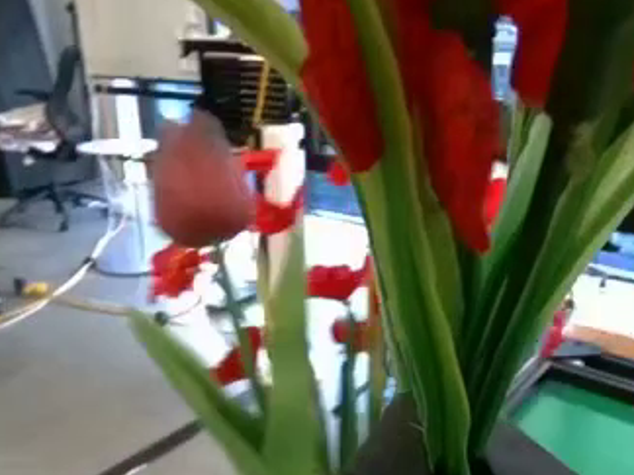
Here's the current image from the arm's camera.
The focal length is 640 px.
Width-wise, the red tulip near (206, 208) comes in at 2.8 cm.
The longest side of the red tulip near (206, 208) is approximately 4.0 cm.
